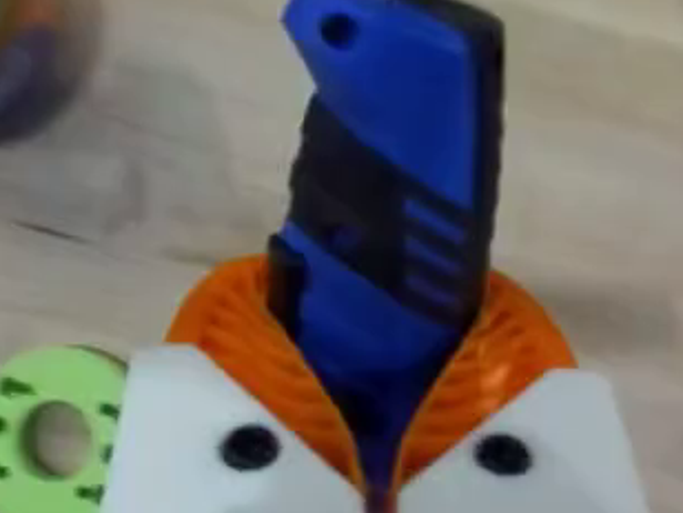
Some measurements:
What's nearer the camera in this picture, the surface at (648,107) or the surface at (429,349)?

The surface at (429,349)

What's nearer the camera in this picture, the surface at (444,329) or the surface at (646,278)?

The surface at (444,329)

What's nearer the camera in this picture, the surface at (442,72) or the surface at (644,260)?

The surface at (442,72)

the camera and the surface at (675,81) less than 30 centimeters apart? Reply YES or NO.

NO

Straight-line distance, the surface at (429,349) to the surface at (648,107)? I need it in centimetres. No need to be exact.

33 centimeters

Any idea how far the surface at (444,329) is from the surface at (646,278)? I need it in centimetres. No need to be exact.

30 centimeters

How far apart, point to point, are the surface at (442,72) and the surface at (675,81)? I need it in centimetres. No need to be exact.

34 centimeters

